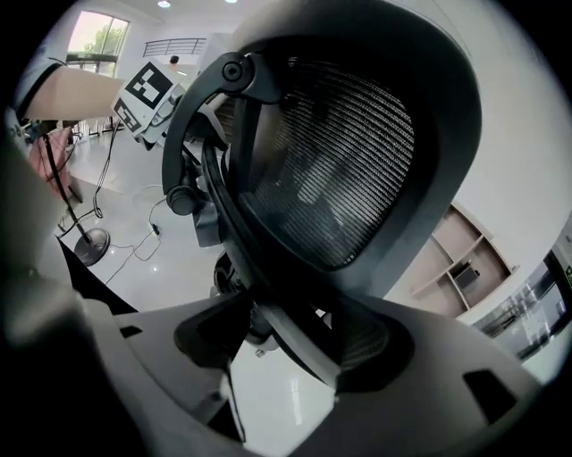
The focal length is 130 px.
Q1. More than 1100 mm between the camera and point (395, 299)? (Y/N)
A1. N.

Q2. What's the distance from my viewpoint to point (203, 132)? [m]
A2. Somewhere near 0.192 m.

